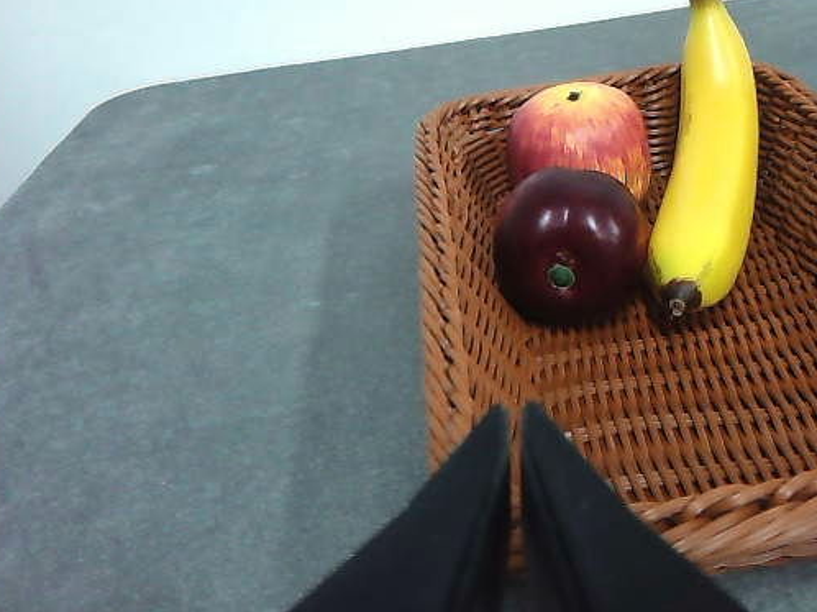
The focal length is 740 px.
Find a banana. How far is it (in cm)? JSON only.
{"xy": [702, 228], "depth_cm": 29.8}
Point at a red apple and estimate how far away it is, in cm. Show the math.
Position in the image: (578, 123)
Edge pixels: (511, 126), (648, 146)
Size in the image = √((648 − 511)² + (146 − 126)²) = 138 px
Real size ≈ 6.5 cm
Depth = focal length × real size / size in the image = 740 × 6.5 / 138 = 34.9 cm
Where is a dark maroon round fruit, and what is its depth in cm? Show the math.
Position in the image: (571, 237)
Edge pixels: (563, 323), (577, 169)
Size in the image = √((577 − 563)² + (323 − 169)²) = 155 px
Real size ≈ 6.4 cm
Depth = focal length × real size / size in the image = 740 × 6.4 / 155 = 30.6 cm
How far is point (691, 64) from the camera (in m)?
0.378
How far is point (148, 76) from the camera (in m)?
0.667
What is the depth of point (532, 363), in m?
0.302
